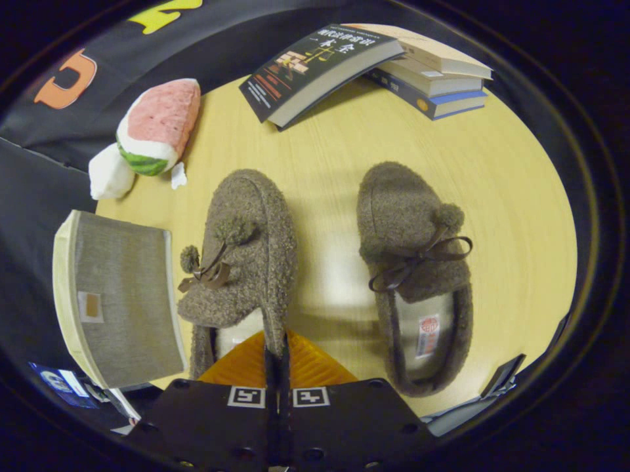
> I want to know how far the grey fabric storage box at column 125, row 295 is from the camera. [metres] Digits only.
0.179
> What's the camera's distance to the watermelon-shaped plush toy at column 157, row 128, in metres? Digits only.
0.235
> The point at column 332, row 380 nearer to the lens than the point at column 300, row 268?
yes
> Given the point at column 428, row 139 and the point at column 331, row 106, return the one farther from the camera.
point at column 331, row 106
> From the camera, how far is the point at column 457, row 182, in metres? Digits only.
0.210
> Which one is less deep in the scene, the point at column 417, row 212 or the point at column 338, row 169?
point at column 417, row 212
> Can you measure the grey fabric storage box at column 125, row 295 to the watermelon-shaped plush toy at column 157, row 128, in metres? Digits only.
0.313
